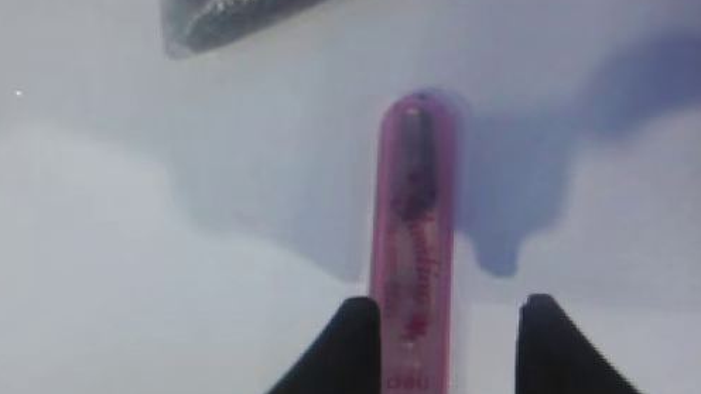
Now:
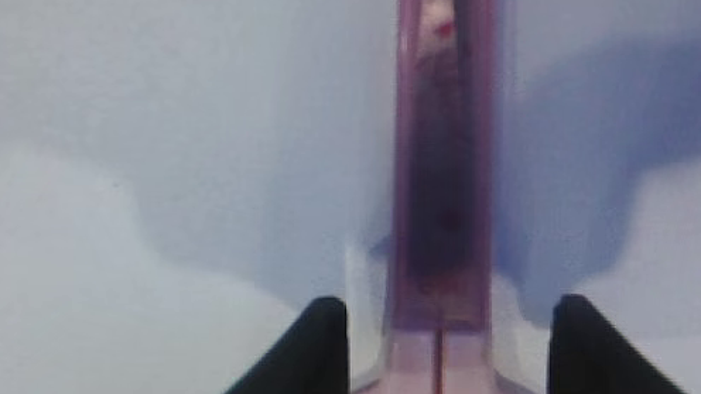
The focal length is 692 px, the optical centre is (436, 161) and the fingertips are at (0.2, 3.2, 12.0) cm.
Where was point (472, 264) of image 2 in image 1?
[433, 362]
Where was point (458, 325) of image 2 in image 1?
out of view
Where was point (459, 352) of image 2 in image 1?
out of view
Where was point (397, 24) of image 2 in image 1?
[377, 172]
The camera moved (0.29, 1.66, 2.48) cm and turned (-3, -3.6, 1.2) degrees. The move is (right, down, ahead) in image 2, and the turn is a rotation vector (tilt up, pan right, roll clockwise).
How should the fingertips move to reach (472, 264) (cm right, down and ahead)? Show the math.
In image 1: (433, 362)
Lens distortion: small
Without the rotation = (433, 362) rotated by (3, 3.6, -1.2) degrees = (480, 323)
Shift in y = 323 − 264 = 59 px
Pixels from centre = 323 − 161 = 162 px
Depth = (focal length × move down − pixels from centre × move ahead) / shift = (692 × 1.66 − 162 × 2.48) / 59 = (1148.72 − 401.76) / 59 = 746.96 / 59 = 12.7 cm
Right of the camera = (x − centre x) × depth / focal length = (472 − 436) × 12.7 / 692 = 0.7 cm
Down from the camera = (y − centre y) × depth / focal length = (264 − 161) × 12.7 / 692 = 1.9 cm
Offset = (right, down, depth) − fingertips = (0.7, 1.9, 12.7) − (0.2, 3.2, 12.0) = (0.5, -1.3, 0.7) cm
Between the fingers? maybe
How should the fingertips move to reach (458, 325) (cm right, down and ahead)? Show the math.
In image 1: out of view, so can't triangulate
Estimated depth ≈ 12.8 cm
Right of the camera = (x − centre x) × depth / focal length = (458 − 436) × 12.8 / 692 = 0.4 cm
Down from the camera = (y − centre y) × depth / focal length = (325 − 161) × 12.8 / 692 = 3.0 cm
Offset = (right, down, depth) − fingertips = (0.4, 3.0, 12.8) − (0.2, 3.2, 12.0) = (0.2, -0.2, 0.8) cm
Between the fingers? maybe
